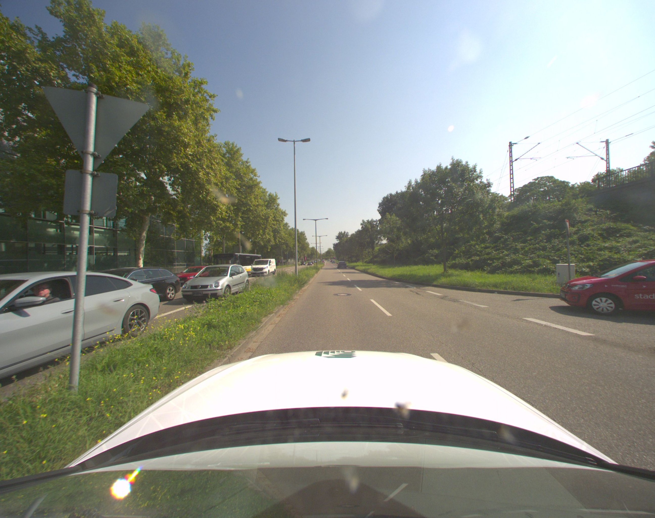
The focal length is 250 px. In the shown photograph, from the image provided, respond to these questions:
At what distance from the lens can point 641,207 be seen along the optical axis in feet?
56.1

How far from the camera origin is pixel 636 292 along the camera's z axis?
6.17m

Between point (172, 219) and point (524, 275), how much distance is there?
27689mm

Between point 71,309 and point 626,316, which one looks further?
point 626,316

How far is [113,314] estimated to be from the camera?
4.57 metres

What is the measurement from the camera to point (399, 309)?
763 cm

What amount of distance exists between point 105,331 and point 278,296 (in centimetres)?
485

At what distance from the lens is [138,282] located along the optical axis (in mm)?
5539

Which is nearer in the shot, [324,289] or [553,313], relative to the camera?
[553,313]

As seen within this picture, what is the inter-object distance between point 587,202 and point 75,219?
3898 cm

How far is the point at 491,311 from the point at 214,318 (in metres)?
7.20

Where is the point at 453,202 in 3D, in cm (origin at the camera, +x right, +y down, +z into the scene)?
(866, -384, 1748)

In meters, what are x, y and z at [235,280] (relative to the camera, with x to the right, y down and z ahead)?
(-4.26, 1.00, 10.78)

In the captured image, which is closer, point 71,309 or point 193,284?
point 71,309

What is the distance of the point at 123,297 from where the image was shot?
4.83 m

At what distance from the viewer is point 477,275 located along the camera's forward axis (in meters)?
15.1

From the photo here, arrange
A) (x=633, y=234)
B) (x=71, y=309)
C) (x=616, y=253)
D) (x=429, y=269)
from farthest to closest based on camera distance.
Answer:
1. (x=429, y=269)
2. (x=633, y=234)
3. (x=616, y=253)
4. (x=71, y=309)

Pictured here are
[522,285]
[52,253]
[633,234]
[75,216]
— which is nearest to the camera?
[522,285]

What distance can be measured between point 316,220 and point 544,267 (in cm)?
4120

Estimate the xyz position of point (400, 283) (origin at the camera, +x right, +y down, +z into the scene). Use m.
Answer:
(4.61, 1.72, 16.51)

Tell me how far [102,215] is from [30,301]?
23.6 metres

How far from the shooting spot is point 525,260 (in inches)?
595

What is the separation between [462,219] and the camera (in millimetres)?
16488
